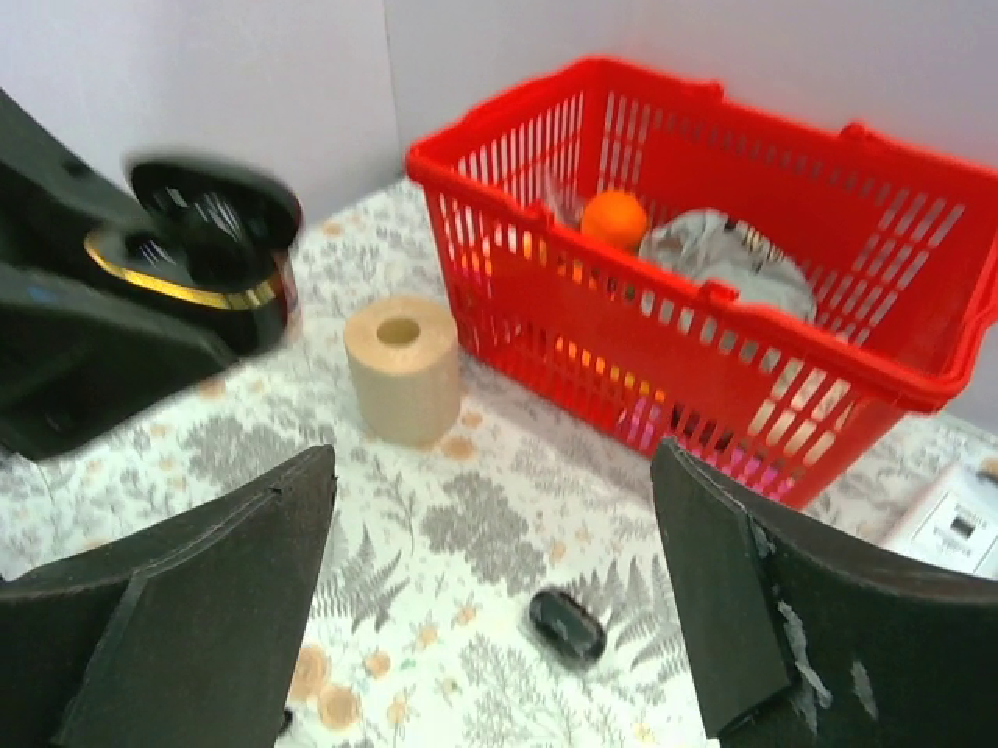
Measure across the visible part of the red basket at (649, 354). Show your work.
True span ~ 36.1 cm
Edges: (628, 444), (747, 108)
Span in the image = sqrt((747 - 628)**2 + (444 - 108)**2) = 356 px
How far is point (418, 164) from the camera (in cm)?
51.3
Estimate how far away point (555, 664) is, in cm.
47.1
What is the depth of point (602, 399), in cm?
57.8
